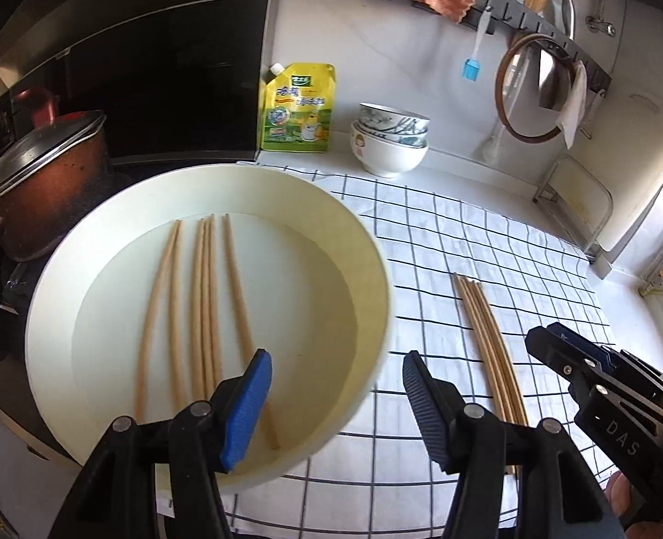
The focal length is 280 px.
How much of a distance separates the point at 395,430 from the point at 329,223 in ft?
0.611

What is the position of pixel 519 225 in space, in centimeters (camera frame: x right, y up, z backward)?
(32.4, 8.1, -40.3)

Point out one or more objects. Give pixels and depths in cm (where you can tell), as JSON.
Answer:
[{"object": "yellow seasoning pouch", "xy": [299, 109], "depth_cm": 44.7}, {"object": "large cream bowl", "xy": [379, 298], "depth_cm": 19.0}, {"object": "lidded brown pot", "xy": [40, 183]}, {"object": "rack", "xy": [572, 201], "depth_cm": 44.4}, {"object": "checked cloth", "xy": [499, 261], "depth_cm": 35.6}]

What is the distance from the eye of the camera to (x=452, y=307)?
0.283 m

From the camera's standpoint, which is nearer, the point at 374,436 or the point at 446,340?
the point at 374,436

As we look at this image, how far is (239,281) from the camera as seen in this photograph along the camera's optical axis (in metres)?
0.236

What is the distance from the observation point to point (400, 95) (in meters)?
0.444

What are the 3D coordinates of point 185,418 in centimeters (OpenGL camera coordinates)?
(-4.3, -4.3, -6.6)

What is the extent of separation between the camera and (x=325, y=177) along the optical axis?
1.326 ft

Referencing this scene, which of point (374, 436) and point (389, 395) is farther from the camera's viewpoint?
point (389, 395)

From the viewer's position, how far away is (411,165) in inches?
17.02

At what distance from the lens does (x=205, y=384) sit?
169mm

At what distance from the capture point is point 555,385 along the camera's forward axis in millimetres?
225

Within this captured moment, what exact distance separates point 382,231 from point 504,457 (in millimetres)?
319

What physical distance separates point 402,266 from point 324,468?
22.4 centimetres

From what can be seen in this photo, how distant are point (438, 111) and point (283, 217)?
1.330 ft

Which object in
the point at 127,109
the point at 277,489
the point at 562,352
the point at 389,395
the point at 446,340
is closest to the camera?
the point at 562,352

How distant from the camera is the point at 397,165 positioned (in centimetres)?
42.6
